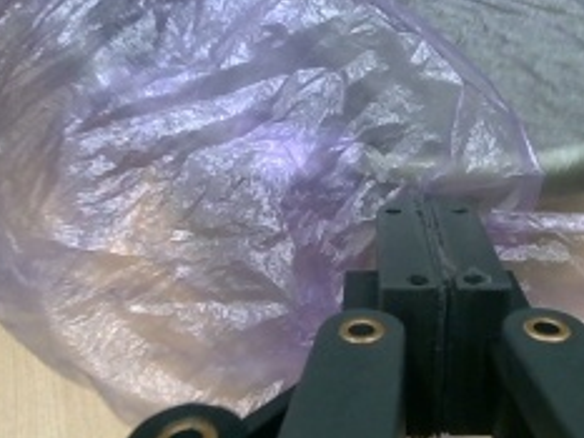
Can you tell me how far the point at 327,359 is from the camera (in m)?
0.067

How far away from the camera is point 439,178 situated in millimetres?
153

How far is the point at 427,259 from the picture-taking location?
0.085m

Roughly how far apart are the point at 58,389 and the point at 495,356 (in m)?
0.280

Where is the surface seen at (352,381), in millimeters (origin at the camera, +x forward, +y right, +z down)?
(62, 7, 19)

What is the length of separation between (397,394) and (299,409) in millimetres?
11

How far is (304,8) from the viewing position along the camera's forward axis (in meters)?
0.194

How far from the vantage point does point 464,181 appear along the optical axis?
152 mm

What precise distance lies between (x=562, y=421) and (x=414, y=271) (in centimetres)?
3.3

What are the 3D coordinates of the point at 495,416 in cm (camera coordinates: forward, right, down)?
(7.6, 2.9, 2.9)

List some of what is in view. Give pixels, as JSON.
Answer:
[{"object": "film", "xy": [221, 171]}]

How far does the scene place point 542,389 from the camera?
0.190ft

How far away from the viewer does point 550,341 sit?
0.217 feet

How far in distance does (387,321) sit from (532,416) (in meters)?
0.021

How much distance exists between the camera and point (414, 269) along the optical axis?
0.271 feet
